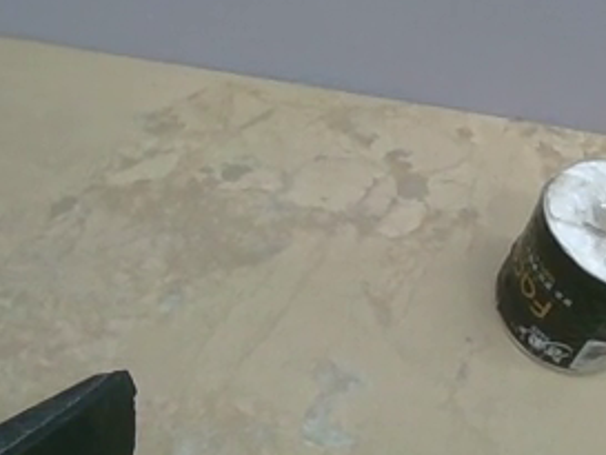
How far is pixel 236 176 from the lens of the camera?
0.615 metres

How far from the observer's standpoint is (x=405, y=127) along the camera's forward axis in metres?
0.664

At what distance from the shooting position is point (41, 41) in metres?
0.666

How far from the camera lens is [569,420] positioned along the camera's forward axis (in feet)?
1.747

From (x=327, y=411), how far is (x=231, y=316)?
0.085 meters

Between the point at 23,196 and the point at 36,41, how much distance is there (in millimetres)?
143

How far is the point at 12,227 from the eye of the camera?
56.7 centimetres

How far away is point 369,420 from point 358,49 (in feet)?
0.923

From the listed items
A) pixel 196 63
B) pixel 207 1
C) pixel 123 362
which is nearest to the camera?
pixel 123 362

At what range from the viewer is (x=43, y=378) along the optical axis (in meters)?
0.510

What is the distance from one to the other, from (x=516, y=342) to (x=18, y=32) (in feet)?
1.372

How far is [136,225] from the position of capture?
0.580 meters

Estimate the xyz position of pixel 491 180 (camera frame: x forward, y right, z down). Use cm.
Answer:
(64.4, 14.3, -3.5)

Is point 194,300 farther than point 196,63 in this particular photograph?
No

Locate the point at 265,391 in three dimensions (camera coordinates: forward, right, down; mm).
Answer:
(522, -21, 98)

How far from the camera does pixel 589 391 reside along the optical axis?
0.547 meters

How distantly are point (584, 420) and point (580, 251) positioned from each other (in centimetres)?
12.4

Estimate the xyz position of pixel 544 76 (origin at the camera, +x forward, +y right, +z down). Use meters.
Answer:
(0.654, 0.187, -0.117)

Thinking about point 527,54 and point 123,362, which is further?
point 527,54

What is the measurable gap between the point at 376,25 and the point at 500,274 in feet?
0.668

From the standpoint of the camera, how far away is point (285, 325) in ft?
1.803

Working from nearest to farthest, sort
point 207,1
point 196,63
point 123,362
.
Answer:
point 123,362
point 207,1
point 196,63

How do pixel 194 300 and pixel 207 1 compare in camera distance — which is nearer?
pixel 194 300
